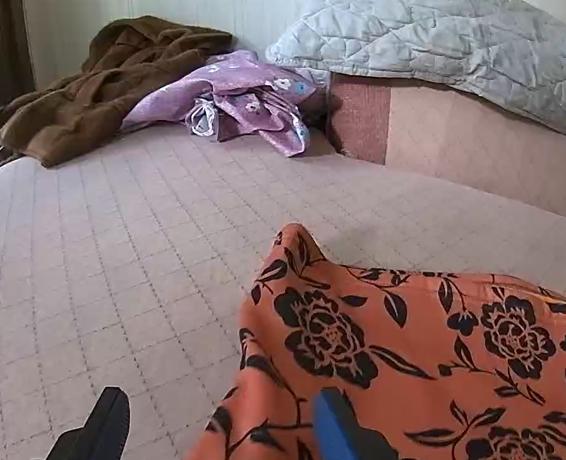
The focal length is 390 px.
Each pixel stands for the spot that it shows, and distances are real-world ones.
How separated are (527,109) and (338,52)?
0.31 metres

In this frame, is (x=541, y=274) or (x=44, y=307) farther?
(x=541, y=274)

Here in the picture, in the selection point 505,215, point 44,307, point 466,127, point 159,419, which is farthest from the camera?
point 466,127

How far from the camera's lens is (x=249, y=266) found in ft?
1.10

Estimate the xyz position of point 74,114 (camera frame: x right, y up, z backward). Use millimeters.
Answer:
(-325, 202, -545)

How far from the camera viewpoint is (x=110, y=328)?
0.846 ft

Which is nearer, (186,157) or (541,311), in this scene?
(541,311)

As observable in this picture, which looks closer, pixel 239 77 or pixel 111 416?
pixel 111 416

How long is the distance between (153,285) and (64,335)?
0.283 feet

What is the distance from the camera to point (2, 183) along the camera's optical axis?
47.4cm

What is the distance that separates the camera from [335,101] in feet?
2.11

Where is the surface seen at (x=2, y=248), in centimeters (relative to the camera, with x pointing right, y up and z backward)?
(-29.5, -0.9, -33.4)

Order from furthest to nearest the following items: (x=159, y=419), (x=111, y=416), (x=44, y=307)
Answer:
(x=44, y=307)
(x=159, y=419)
(x=111, y=416)

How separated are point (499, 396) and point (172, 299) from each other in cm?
25.4

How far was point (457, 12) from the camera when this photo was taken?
1.747ft

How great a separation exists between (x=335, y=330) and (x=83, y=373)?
0.17 m

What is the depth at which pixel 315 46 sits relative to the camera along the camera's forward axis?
541mm

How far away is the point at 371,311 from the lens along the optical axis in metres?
0.28

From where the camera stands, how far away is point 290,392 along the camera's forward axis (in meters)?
0.19

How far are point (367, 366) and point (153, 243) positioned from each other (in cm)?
23.0

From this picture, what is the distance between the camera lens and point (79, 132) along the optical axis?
0.53 metres

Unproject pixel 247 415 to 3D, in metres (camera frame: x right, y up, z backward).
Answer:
(-0.015, -0.087, -0.167)

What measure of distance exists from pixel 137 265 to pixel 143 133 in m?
0.35
